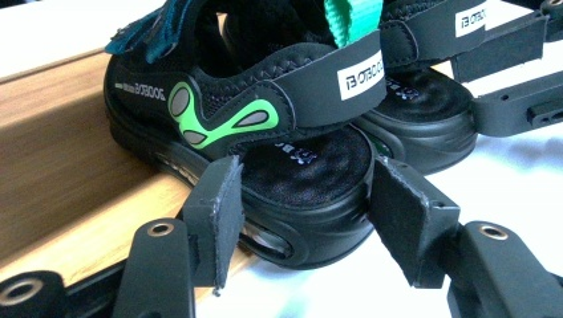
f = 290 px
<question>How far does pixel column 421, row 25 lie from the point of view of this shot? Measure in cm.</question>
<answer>roughly 11.2 centimeters</answer>
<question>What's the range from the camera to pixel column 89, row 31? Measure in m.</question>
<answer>roughly 0.257 meters</answer>
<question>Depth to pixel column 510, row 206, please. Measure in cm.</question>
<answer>roughly 16.1 centimeters</answer>
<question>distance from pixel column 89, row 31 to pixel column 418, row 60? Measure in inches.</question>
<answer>roughly 10.9 inches</answer>
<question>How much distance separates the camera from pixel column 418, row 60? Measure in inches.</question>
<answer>roughly 4.8 inches</answer>
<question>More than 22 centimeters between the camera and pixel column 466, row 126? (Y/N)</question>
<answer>N</answer>
